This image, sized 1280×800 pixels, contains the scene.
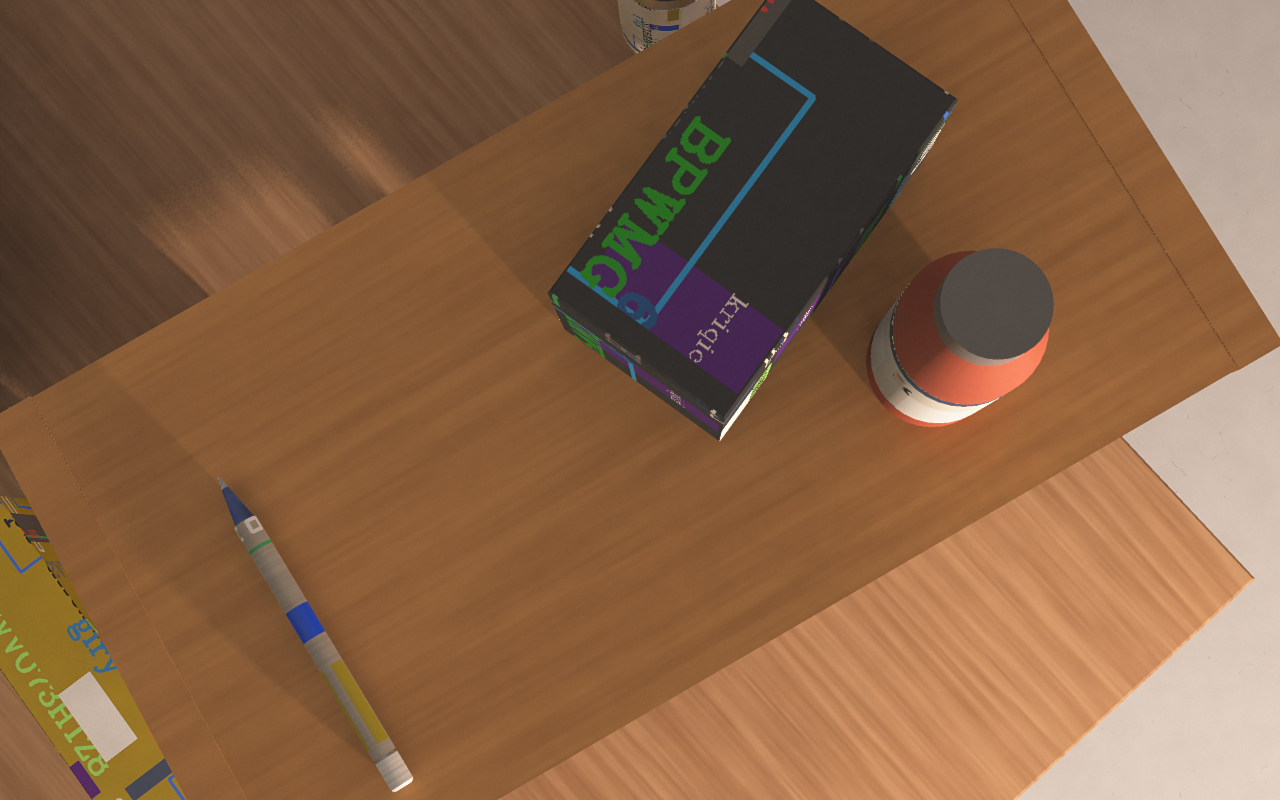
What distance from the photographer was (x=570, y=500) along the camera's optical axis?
22.47 inches

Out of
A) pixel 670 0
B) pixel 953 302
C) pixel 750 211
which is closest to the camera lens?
pixel 953 302

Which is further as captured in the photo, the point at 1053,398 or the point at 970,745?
the point at 970,745

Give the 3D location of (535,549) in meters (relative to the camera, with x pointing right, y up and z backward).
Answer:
(-0.035, -0.050, -0.569)

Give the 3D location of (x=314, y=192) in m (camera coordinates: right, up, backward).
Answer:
(-0.226, 0.144, -1.181)

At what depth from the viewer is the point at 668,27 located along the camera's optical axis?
1101 millimetres

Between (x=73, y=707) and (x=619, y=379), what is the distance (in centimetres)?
42.7

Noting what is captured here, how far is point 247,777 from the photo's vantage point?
56.4 cm

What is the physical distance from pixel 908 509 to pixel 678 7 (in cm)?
57.8

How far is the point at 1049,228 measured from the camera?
57.6cm

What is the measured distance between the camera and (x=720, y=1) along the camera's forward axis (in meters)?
1.92

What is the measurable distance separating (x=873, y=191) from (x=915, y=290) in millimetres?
38

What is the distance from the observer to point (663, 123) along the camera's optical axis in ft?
1.92

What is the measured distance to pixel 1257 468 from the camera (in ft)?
6.06

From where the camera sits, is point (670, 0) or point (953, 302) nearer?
point (953, 302)

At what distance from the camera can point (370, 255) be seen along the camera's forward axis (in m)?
0.58

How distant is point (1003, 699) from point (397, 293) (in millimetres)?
683
